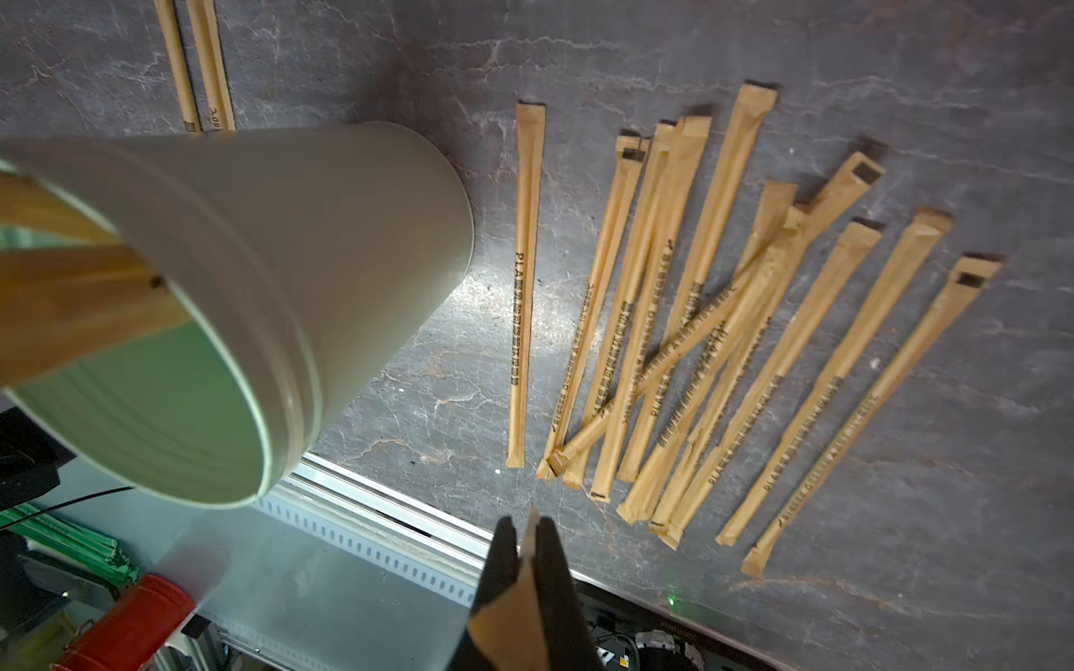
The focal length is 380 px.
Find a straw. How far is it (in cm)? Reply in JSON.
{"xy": [930, 227], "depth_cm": 17.3}
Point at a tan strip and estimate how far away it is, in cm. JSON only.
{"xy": [527, 113], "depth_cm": 19.2}
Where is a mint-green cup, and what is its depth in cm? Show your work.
Location: (304, 234)
Edge pixels: (232, 132), (249, 502)
Apparent span = sqrt((249 - 232)**2 + (502 - 132)**2) = 370 px
True span ~ 11.1 cm
Distance from the camera = focal length * true span / apparent span = 380 * 11.1 / 370 = 11.4 cm
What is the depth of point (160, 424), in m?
0.142
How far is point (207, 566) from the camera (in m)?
0.539
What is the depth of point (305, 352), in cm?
10.8
